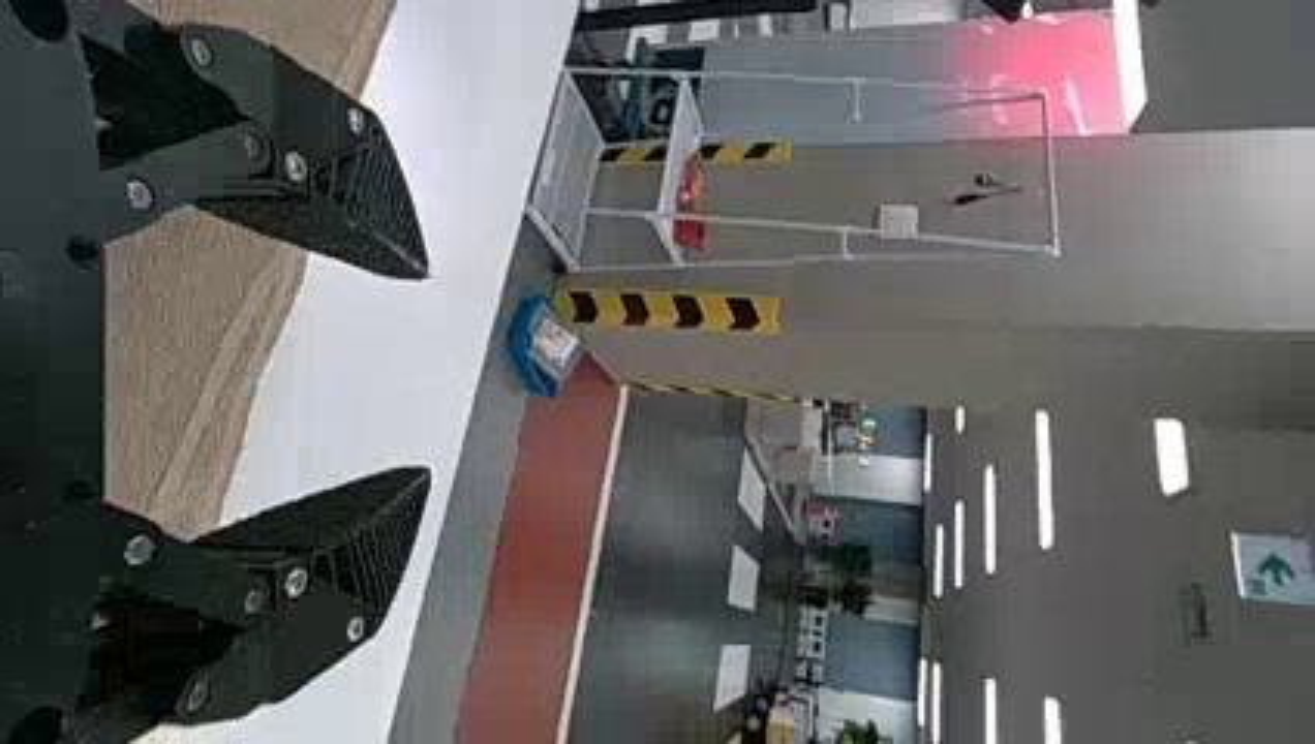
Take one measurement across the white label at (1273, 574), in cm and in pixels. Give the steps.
Real span ≈ 22.6 cm
Edges: (1273, 534), (1273, 599)
Span in the image = 599 - 534 = 65 px
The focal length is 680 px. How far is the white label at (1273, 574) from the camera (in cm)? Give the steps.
Distance = focal length * real span / span in the image = 680 * 22.6 / 65 = 236.4 cm
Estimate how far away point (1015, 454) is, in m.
7.029
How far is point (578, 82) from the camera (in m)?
2.447
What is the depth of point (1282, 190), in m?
1.915
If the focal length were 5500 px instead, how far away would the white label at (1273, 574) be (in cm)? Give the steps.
Distance = focal length * real span / span in the image = 5500 * 22.6 / 65 = 1912.3 cm
